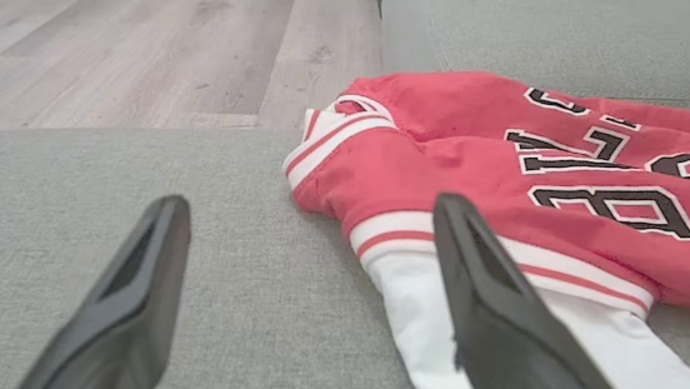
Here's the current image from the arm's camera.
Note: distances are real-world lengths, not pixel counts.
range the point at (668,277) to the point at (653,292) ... 0.8 cm
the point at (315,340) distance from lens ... 22.7 cm
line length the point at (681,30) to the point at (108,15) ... 160.9 cm
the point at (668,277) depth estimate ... 23.0 cm
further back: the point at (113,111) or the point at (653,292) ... the point at (113,111)
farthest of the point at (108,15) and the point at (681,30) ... the point at (108,15)
